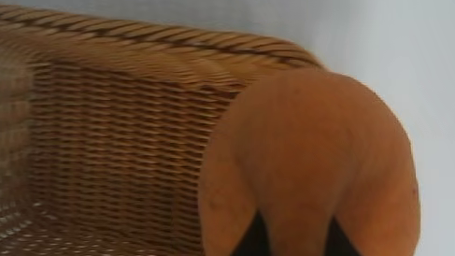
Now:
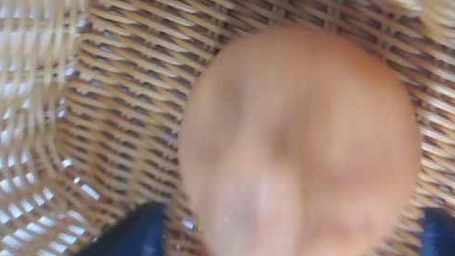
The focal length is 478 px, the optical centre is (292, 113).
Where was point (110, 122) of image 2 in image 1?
[53, 173]
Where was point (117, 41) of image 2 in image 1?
[47, 129]
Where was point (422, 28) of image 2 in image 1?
[184, 83]
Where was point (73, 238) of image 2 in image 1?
[43, 241]
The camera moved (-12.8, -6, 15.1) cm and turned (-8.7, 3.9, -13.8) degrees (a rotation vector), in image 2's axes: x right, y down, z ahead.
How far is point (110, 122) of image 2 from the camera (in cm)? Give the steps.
Same point in image 1: (53, 173)
Lens distortion: small
Without the rotation = (53, 173) rotated by (8.7, -3.9, 13.8) degrees = (12, 37)
Shift in x = 12 - 110 = -98 px
Pixels from centre = 12 - 292 = -280 px
Depth = (focal length * move right - pixels from centre * move ahead) / shift = (478 * (-12.8) - (-280) * 15.1) / (-98) = (-6118.4 - (-4228)) / (-98) = -1890.4 / (-98) = 19.3 cm
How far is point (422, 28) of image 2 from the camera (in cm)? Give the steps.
Same point in image 1: (184, 83)
Lens distortion: small
Without the rotation = (184, 83) rotated by (8.7, -3.9, 13.8) degrees = (166, -22)
Shift in x = 166 - 422 = -256 px
Pixels from centre = 166 - 292 = -126 px
Depth = (focal length * move right - pixels from centre * move ahead) / shift = (478 * (-12.8) - (-126) * 15.1) / (-256) = (-6118.4 - (-1902.6)) / (-256) = -4215.8 / (-256) = 16.5 cm
